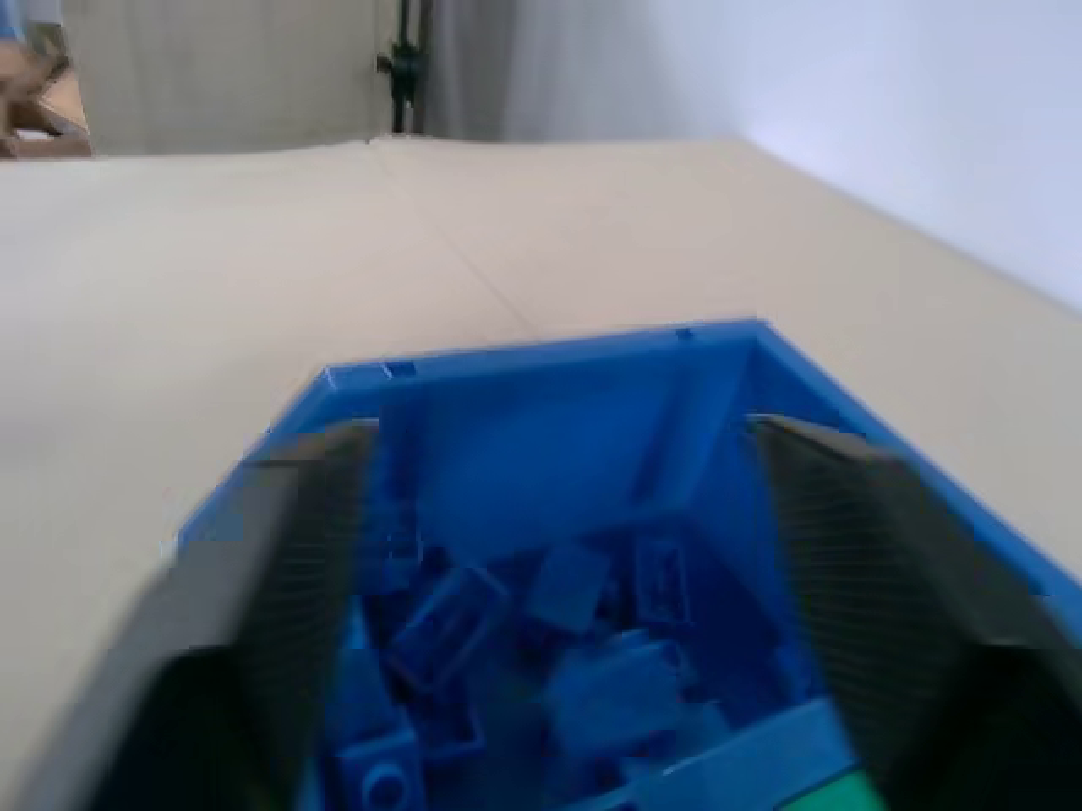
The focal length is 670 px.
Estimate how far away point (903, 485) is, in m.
0.07
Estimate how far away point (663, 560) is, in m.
0.23
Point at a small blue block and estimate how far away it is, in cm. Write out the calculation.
Pixel: (568, 583)
Edges: (538, 575), (601, 600)
Size in the image = sqrt((601 - 538)^2 + (600 - 575)^2) = 68 px
Real size ≈ 2.0 cm
Distance from the camera = focal length * real size / size in the image = 670 * 2.0 / 68 = 19.7 cm
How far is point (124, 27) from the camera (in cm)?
77.3
